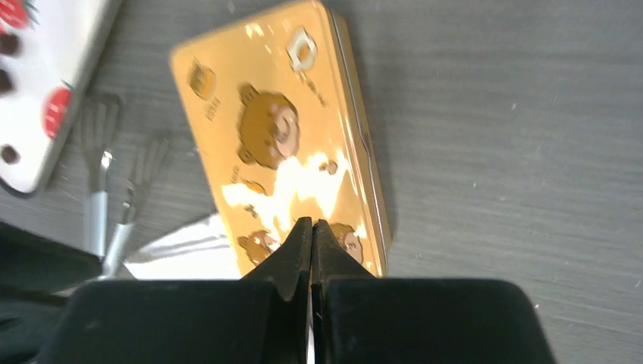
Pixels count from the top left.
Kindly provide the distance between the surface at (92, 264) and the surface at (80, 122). Roughly 0.208 m
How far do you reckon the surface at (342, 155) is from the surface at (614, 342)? Roughly 0.247 m
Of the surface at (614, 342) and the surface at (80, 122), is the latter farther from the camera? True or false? True
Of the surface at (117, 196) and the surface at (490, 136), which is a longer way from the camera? The surface at (117, 196)
